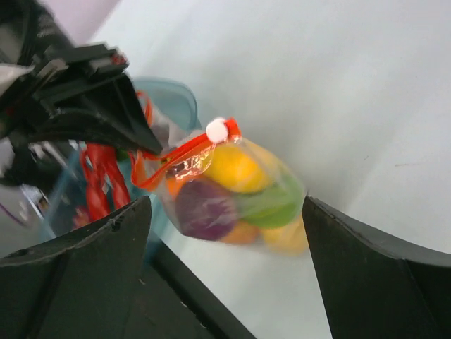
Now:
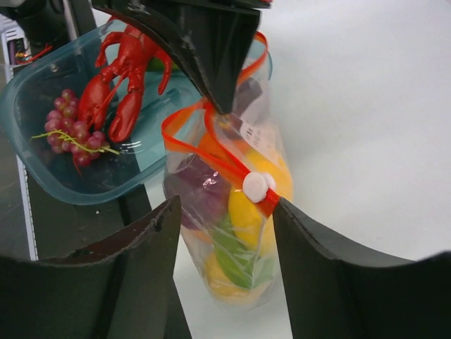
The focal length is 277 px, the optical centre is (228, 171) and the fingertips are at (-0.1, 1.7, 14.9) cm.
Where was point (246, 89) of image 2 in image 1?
[158, 129]
